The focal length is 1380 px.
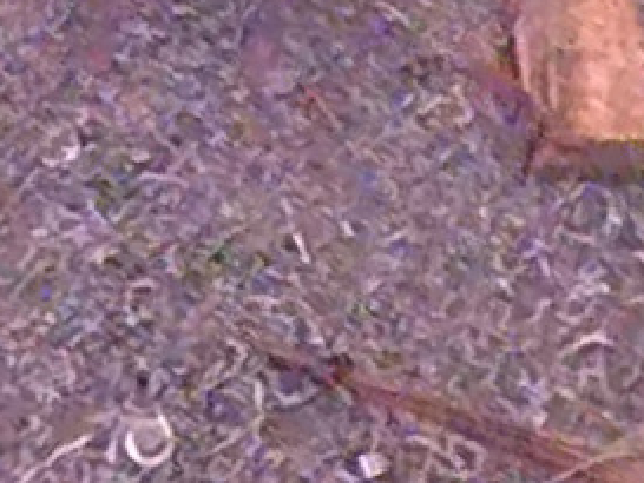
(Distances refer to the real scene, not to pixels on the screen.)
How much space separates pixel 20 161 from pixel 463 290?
25.9cm

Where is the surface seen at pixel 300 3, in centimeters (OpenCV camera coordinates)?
(-1.4, -14.9, 86.6)

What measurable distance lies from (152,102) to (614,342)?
0.957ft

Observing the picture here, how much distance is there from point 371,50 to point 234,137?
111mm

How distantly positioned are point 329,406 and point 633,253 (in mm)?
202

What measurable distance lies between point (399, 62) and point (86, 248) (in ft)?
0.756

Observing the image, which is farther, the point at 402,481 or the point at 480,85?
the point at 480,85

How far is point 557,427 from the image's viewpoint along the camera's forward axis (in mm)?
741

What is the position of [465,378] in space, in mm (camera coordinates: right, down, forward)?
(75, 72, 749)

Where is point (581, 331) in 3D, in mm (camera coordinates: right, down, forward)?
(140, 48, 774)

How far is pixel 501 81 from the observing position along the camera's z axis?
33.11 inches

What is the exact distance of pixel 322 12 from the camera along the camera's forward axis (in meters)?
0.864

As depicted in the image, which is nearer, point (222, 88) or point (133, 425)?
point (133, 425)

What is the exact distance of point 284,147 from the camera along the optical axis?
804 mm

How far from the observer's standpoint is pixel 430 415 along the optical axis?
733mm

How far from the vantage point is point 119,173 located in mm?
771

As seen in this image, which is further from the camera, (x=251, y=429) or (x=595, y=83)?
(x=595, y=83)

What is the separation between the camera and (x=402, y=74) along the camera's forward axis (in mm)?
841

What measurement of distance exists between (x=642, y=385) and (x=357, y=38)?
26.7cm

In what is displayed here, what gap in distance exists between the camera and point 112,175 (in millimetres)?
770

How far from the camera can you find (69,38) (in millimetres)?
827
